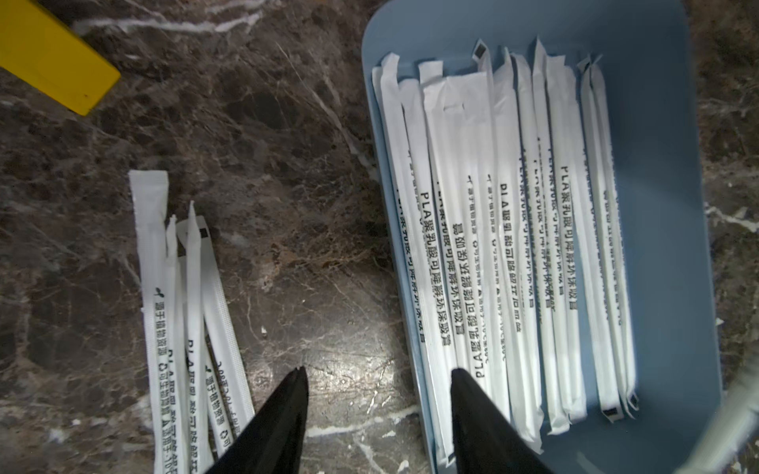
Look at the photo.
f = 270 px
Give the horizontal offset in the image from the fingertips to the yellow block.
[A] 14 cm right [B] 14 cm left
B
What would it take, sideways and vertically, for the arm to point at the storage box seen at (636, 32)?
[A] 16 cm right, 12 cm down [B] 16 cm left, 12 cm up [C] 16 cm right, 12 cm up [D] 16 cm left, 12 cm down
C
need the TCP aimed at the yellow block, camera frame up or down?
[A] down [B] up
B
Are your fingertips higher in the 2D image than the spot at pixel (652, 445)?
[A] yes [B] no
A
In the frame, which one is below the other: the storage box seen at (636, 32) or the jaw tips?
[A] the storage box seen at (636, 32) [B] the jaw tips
B
